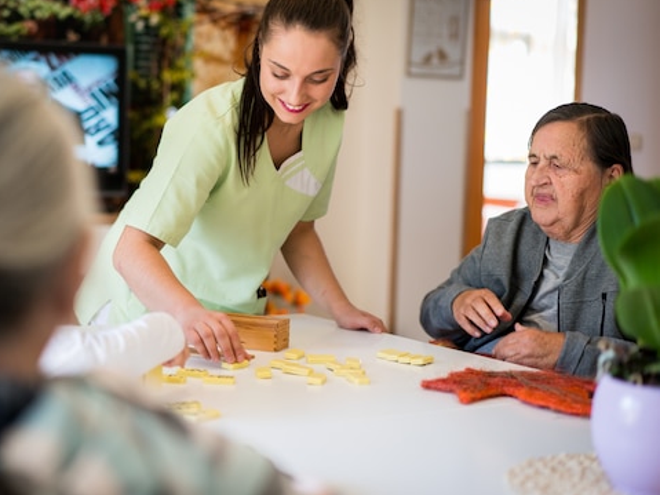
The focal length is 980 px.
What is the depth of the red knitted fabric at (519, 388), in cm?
164.0
